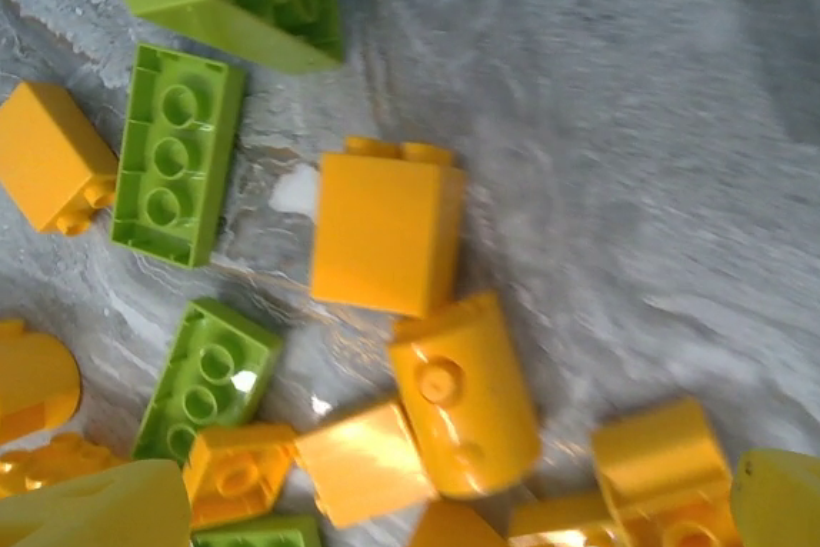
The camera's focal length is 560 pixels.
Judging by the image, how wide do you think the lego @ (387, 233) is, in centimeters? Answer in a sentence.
To fit around the lego @ (387, 233), the fingers should spread 4.0 cm.

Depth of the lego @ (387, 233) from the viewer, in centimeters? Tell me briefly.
Measured from the camera, the lego @ (387, 233) is 14.0 cm away.

